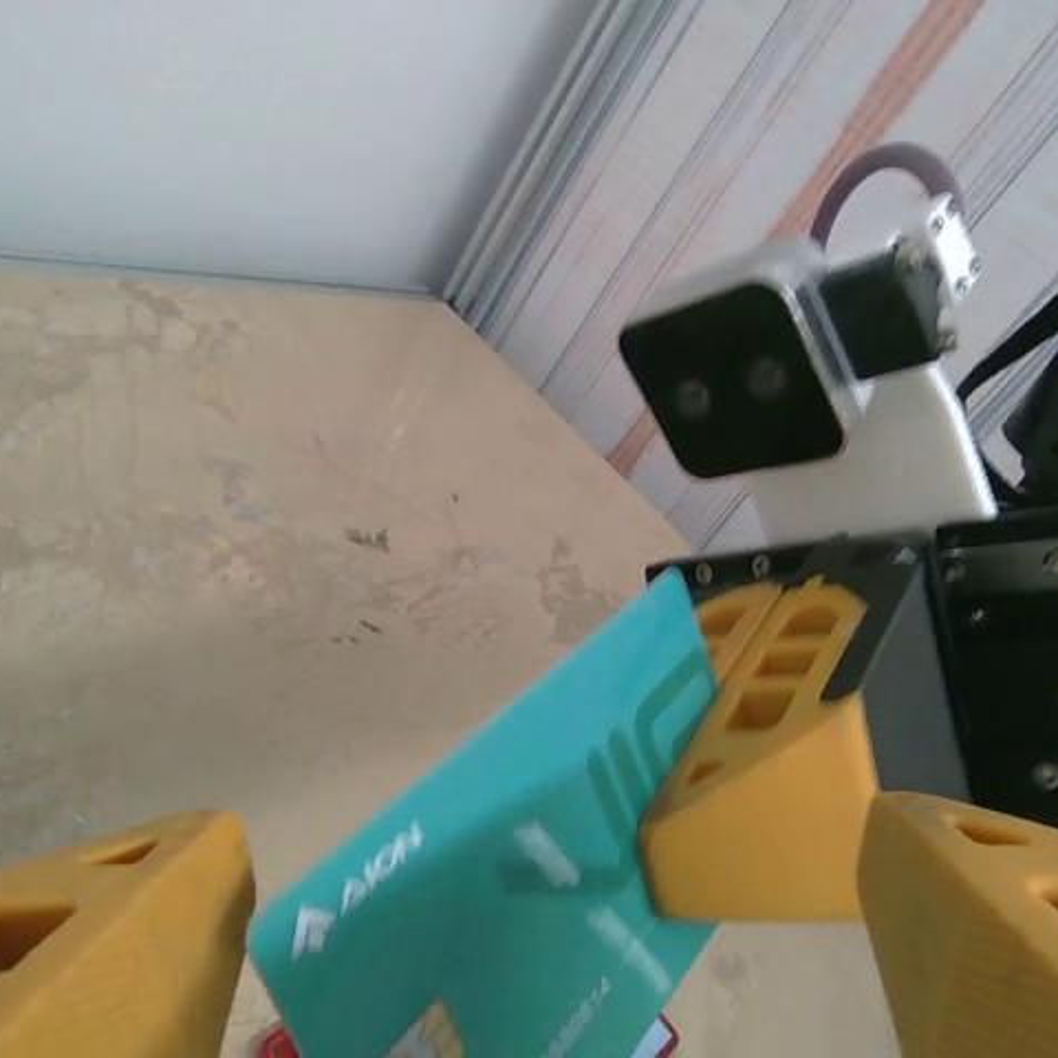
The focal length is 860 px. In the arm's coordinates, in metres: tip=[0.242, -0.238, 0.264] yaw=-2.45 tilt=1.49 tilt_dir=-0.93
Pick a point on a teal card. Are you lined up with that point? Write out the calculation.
Teal card: at (483, 924)
Going straight down, the gripper lands at: (476, 914)
Gap right in the image ≈ 0.002 m
Gap up in the image ≈ 0.001 m
Image right, in the arm's axes = (cos(yaw), sin(yaw)) = (cos(-2.45), sin(-2.45)) = (-0.770, -0.638)
Image up, in the arm's axes = (-sin(yaw), cos(yaw)) = (0.638, -0.770)
Move = gap right · image right + gap up · image up = 0.002 · (-0.770, -0.638) + 0.001 · (0.638, -0.770) = (-0.001, -0.002) m
Goal = tip + move = (0.242, -0.238) + (-0.001, -0.002) = (0.241, -0.240) m
Length of the move = √((-0.001)² + (-0.002)²) = 0.002 m
Lined up (within 0.02 m)? 0.002 < 0.02, so yes
